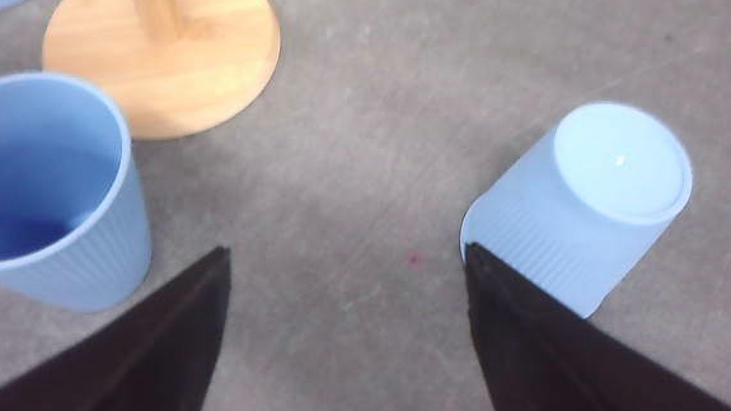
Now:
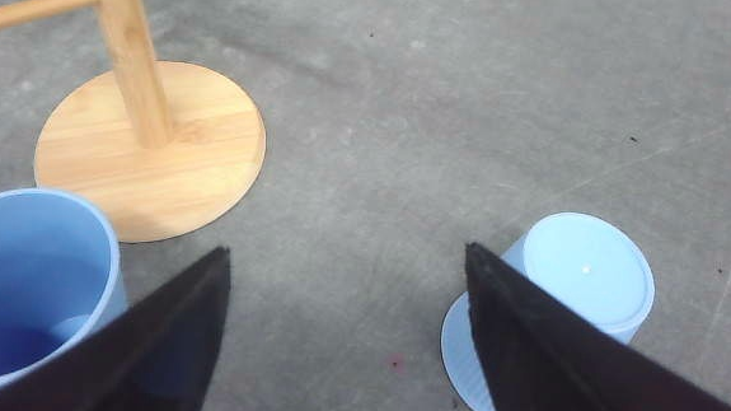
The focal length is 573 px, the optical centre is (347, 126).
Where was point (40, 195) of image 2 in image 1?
[47, 81]
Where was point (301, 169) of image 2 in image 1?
[318, 68]
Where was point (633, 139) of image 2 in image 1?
[668, 38]
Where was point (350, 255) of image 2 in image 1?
[368, 154]
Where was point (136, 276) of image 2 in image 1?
[151, 174]
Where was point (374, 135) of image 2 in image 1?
[393, 33]
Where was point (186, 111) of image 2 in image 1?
[196, 6]
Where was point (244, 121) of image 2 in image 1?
[257, 18]
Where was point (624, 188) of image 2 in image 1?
[656, 89]
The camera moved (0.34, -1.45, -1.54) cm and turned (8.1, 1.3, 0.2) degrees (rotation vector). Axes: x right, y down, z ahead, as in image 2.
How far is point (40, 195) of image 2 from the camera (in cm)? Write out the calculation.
In image 1: (47, 81)
Lens distortion: small
With the camera's turn undone = (47, 81) rotated by (-8.1, -1.3, -0.2) degrees = (31, 163)
Parallax in y = 163 - 195 = -32 px
Pixels from centre = 163 - 126 = 37 px
Depth = (focal length * move down - pixels from centre * move ahead) / parallax = (573 * (-1.45) - 37 * (-1.54)) / (-32) = (-830.85 - (-56.98)) / (-32) = -773.87 / (-32) = 24.2 cm
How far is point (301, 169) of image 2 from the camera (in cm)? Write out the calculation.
In image 1: (318, 68)
Lens distortion: small
With the camera's turn undone = (318, 68) rotated by (-8.1, -1.3, -0.2) degrees = (305, 149)
Parallax in y = 149 - 169 = -20 px
Pixels from centre = 149 - 126 = 23 px
Depth = (focal length * move down - pixels from centre * move ahead) / parallax = (573 * (-1.45) - 23 * (-1.54)) / (-20) = (-830.85 - (-35.42)) / (-20) = -795.43 / (-20) = 39.8 cm
